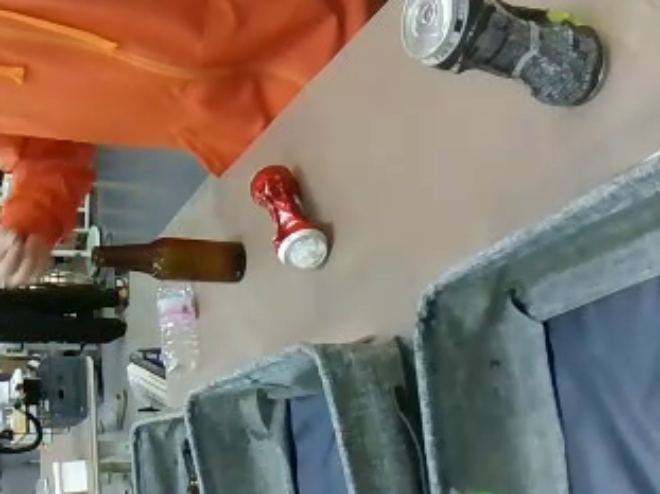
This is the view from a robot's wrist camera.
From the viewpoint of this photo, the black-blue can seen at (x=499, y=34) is 43 centimeters away.
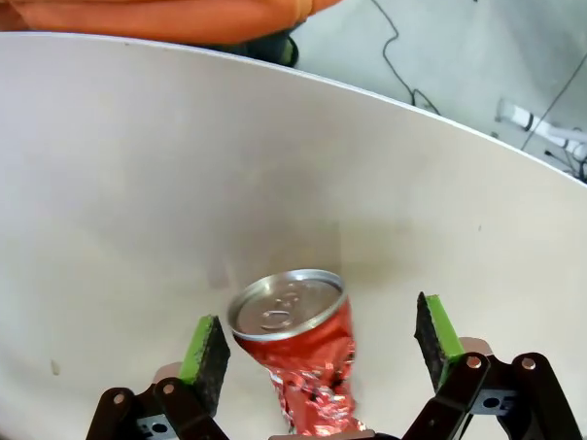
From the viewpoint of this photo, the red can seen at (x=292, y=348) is 12 centimeters away.
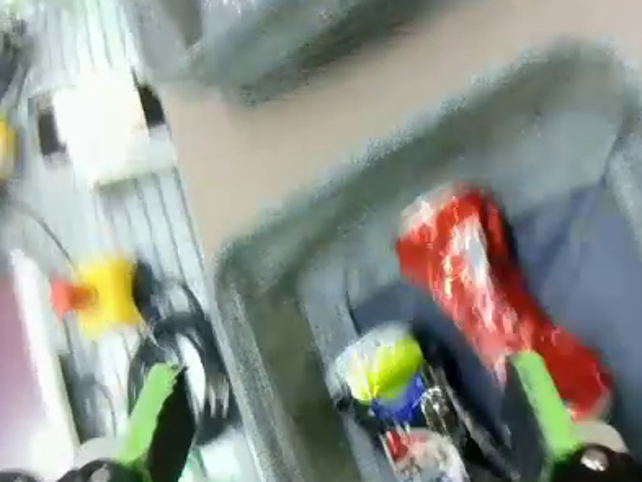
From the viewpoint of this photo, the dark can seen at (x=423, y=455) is 27 centimeters away.
